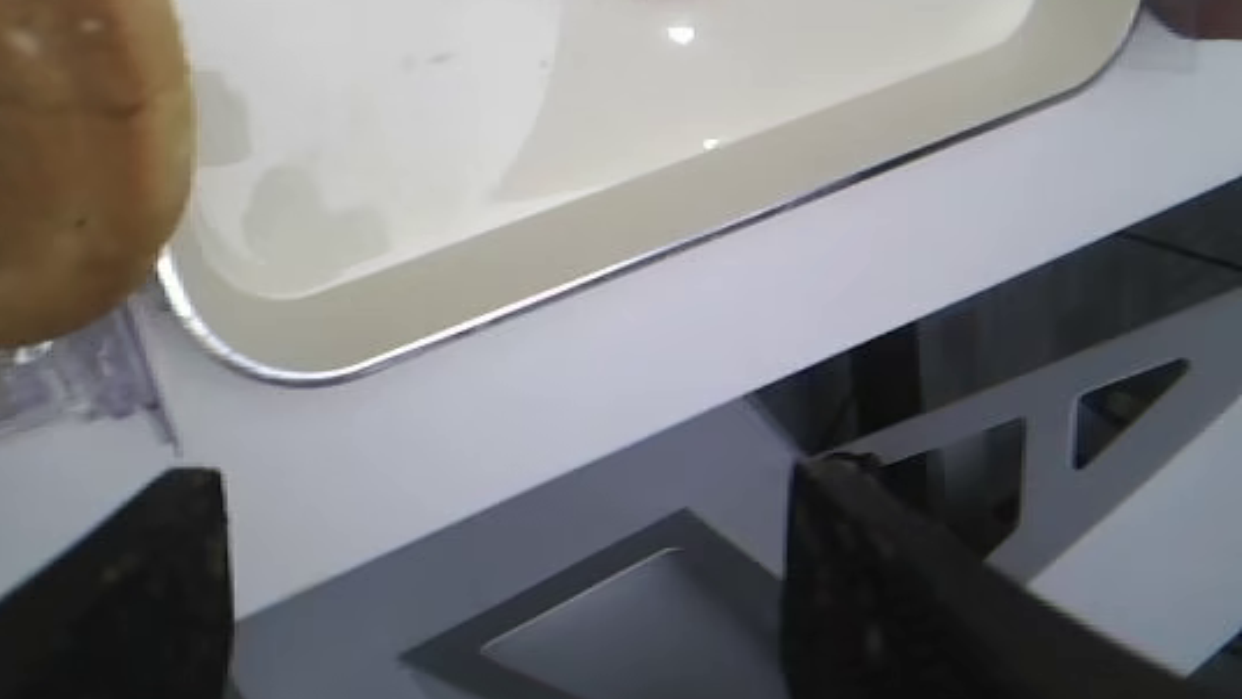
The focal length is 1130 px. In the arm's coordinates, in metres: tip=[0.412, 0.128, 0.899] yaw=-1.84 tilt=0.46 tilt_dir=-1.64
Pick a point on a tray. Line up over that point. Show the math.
Tray: pixel (465, 117)
Where the gripper would land: (222, 263)
Offset right in the picture ≈ 0.054 m
Offset up in the picture ≈ 0.026 m
Picture right, in the arm's axes = (cos(yaw), sin(yaw)) = (cos(-1.84), sin(-1.84)) = (-0.266, -0.964)
Picture up, in the arm's axes = (-sin(yaw), cos(yaw)) = (0.964, -0.266)
Move = offset right * picture right + offset up * picture up = 0.054 * (-0.266, -0.964) + 0.026 * (0.964, -0.266) = (0.011, -0.059) m
Target = tip + move = (0.412, 0.128) + (0.011, -0.059) = (0.423, 0.069) m
Distance to move = sqrt(0.011^2 + (-0.059)^2) = 0.060 m
Lined up to begin with (within 0.02 m)? 0.060 >= 0.02, so no
